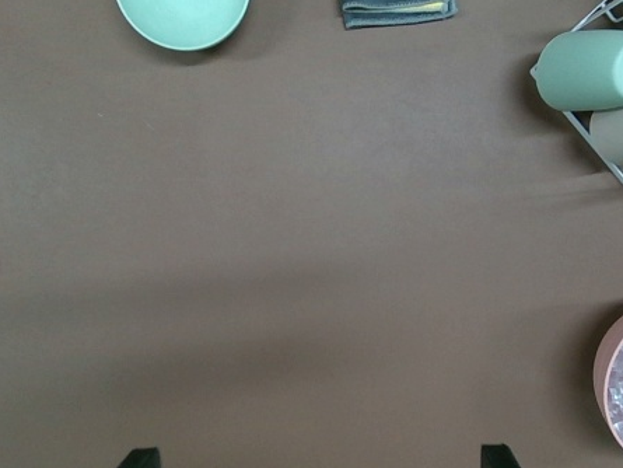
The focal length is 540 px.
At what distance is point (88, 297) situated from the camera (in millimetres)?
643

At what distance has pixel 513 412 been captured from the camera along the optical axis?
2.046 feet

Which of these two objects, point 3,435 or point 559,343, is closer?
point 559,343

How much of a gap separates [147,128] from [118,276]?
0.17 metres

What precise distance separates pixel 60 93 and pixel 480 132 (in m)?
0.47

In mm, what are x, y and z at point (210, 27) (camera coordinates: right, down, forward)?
(-105, -217, 590)

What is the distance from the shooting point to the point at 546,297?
610 mm

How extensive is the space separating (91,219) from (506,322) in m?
0.49

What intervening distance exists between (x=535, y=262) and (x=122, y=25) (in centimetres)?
53.0

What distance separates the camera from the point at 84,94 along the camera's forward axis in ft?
2.04

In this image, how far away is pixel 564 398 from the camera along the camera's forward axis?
619mm

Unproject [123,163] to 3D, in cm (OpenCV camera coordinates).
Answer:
(-20.7, -7.8, 62.6)

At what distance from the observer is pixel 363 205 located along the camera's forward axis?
0.61 meters

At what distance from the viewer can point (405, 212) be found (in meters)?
0.61

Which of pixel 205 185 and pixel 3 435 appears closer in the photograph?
pixel 205 185

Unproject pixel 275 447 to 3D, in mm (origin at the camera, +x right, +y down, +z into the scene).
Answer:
(-43, 256, 644)

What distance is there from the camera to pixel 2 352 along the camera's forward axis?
2.148 ft

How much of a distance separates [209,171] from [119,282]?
0.540ft

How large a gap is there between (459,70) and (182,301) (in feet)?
1.34

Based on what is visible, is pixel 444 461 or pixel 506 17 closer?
pixel 506 17

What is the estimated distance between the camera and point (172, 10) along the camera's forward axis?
0.59 meters
